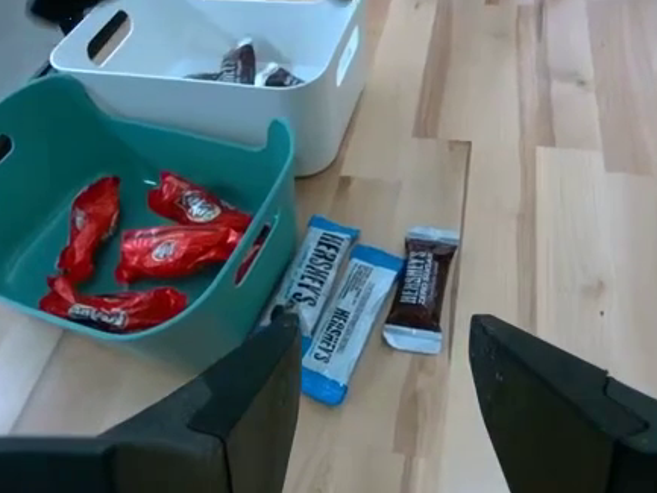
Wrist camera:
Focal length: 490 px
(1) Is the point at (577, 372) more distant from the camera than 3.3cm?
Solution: Yes.
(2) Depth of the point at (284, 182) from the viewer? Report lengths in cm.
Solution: About 24.7cm.
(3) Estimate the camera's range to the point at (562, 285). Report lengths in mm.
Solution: 273mm or so.
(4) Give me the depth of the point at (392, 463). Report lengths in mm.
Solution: Roughly 232mm.
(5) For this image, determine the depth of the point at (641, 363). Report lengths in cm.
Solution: Looks like 24.3cm.
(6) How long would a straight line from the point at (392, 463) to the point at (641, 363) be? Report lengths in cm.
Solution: roughly 13.6cm
